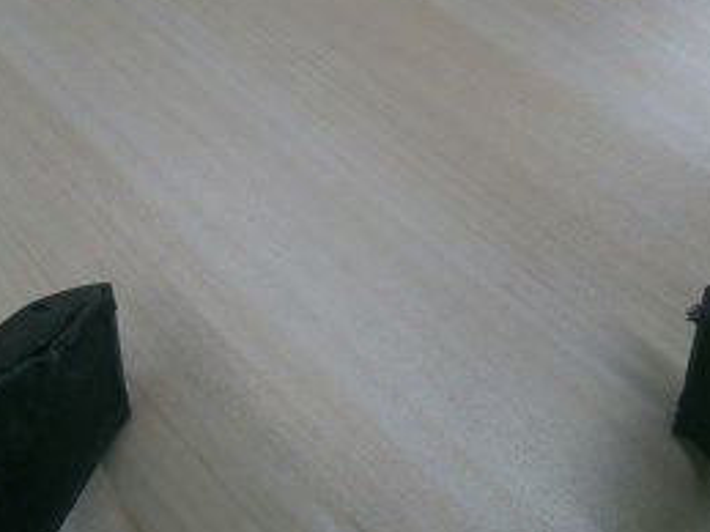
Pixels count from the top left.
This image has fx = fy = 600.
the spot at (346, 97) depth from viewpoint = 12.9 centimeters
the spot at (459, 89) depth from viewpoint = 13.1 centimeters
the spot at (37, 152) depth from viewpoint = 12.2 centimeters
the spot at (382, 451) depth from viewpoint = 9.6 centimeters
the spot at (45, 47) depth from viewpoint = 13.5 centimeters
the spot at (313, 100) depth from viewpoint = 12.9 centimeters
the spot at (437, 239) range from camera = 11.4 centimeters
